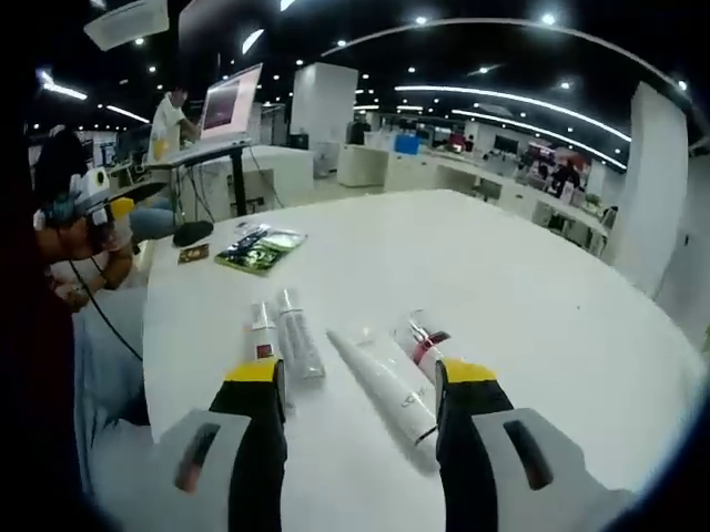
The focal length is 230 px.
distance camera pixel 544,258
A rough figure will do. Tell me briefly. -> 49 centimeters or so.
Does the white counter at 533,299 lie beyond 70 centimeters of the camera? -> nope
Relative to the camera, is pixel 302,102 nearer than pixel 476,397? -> nope
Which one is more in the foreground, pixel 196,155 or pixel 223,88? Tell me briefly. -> Should be pixel 196,155.
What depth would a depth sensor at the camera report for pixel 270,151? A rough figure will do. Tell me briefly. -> It's about 198 centimeters away.
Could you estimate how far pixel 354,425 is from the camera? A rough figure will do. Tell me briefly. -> That's 16 centimeters.
